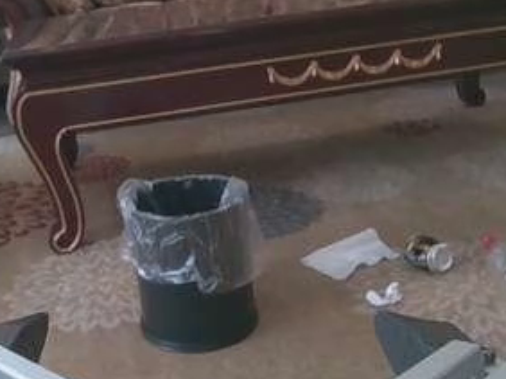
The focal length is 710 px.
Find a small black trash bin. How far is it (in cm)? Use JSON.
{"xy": [192, 225], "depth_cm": 120.2}
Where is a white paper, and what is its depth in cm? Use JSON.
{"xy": [363, 248], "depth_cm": 156.4}
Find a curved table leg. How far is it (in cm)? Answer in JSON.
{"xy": [471, 92], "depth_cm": 262.2}
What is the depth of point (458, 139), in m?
2.284
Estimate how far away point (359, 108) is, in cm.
277.9
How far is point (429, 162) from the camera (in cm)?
210.7
